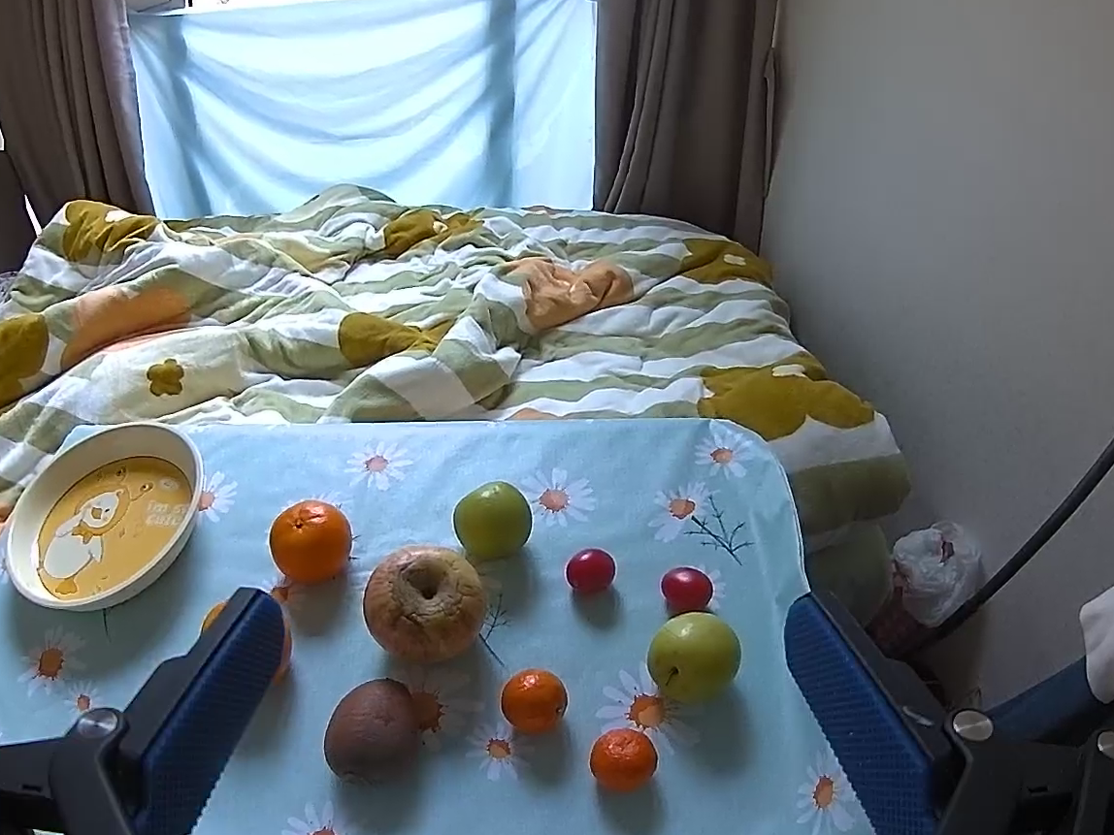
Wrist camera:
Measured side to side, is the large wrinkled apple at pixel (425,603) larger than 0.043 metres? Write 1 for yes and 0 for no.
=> 1
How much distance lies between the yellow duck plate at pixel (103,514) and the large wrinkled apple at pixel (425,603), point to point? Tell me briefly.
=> Looks like 0.319 metres.
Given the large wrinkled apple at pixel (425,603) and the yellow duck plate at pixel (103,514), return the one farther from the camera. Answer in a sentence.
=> The yellow duck plate lies farther out.
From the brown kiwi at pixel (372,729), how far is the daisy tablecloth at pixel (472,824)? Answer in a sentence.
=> They're about 0.076 metres apart.
